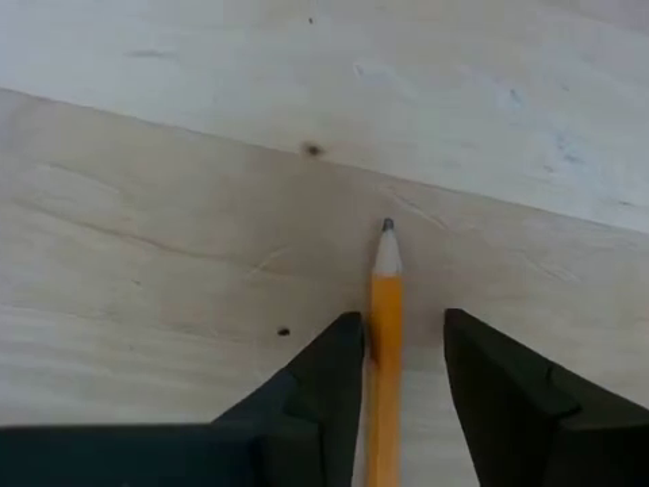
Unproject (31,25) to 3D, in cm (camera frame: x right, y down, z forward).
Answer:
(-5.8, -4.3, 9.1)

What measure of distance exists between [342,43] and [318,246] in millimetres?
43

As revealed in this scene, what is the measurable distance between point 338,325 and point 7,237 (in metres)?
0.073

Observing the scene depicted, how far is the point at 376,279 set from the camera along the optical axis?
0.097 m

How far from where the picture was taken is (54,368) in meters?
0.102

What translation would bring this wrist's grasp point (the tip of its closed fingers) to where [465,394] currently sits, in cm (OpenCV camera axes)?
(1.1, 1.0, -2.2)

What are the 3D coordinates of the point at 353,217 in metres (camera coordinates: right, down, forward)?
(0.007, -0.006, 0.097)

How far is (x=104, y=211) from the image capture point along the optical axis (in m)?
0.097

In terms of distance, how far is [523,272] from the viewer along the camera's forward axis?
9.9cm

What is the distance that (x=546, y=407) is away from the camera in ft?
0.189

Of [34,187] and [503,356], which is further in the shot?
[34,187]

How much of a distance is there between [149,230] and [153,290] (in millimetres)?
13

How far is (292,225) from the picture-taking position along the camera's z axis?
97mm

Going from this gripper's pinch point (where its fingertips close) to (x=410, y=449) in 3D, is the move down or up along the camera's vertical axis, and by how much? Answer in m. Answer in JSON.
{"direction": "down", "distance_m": 0.031}

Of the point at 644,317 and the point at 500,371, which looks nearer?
the point at 500,371

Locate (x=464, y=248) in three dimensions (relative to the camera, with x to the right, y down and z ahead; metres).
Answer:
(0.032, 0.001, 0.098)

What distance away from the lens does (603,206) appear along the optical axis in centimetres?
9.6

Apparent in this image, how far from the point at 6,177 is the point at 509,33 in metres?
0.110

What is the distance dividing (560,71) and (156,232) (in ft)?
0.310

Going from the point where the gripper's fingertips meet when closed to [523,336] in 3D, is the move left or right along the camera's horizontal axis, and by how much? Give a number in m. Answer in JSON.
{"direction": "right", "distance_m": 0.030}

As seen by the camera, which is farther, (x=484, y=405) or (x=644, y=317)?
(x=644, y=317)

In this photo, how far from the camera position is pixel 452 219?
97mm

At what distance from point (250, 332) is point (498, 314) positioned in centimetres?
5.8

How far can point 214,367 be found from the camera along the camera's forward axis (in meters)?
0.102

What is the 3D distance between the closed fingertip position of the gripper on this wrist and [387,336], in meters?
0.011
